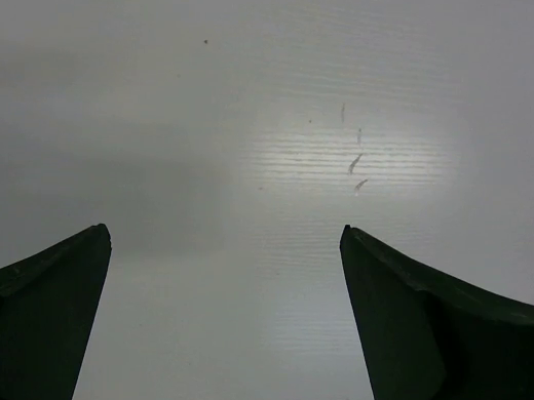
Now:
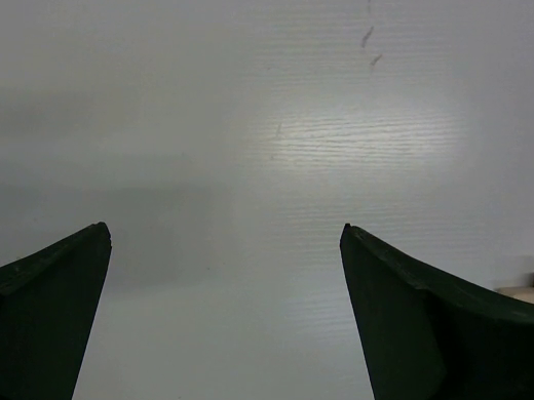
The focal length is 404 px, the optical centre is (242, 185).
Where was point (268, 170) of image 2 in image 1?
[250, 279]
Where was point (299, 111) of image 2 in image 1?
[283, 227]
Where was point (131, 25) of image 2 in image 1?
[131, 141]
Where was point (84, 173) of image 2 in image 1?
hidden
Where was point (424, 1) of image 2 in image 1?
[407, 132]
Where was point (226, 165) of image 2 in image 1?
[211, 273]
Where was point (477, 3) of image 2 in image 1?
[455, 136]
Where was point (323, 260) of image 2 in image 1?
[295, 360]
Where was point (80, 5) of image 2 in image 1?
[84, 121]
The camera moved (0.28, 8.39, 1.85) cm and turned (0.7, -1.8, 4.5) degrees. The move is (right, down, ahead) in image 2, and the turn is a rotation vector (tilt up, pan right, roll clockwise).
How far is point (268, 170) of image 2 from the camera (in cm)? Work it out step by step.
In image 1: (250, 279)
Lens distortion: small
Without the rotation = (250, 279) rotated by (-0.7, 1.8, -4.5) degrees = (270, 283)
Parallax in y = 283 − 170 = 113 px
Pixels from centre = 283 − 185 = 98 px
Depth = (focal length × move down − pixels from centre × move ahead) ÷ parallax = (404 × 8.39 − 98 × 1.85) ÷ 113 = (3389.56 − 181.3) ÷ 113 = 3208.26 ÷ 113 = 28.4 cm
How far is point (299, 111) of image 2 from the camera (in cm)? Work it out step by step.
In image 1: (283, 227)
Lens distortion: small
Without the rotation = (283, 227) rotated by (-0.7, 1.8, -4.5) degrees = (299, 228)
Parallax in y = 228 − 111 = 117 px
Pixels from centre = 228 − 185 = 43 px
Depth = (focal length × move down − pixels from centre × move ahead) ÷ parallax = (404 × 8.39 − 43 × 1.85) ÷ 117 = (3389.56 − 79.55) ÷ 117 = 3310.01 ÷ 117 = 28.3 cm
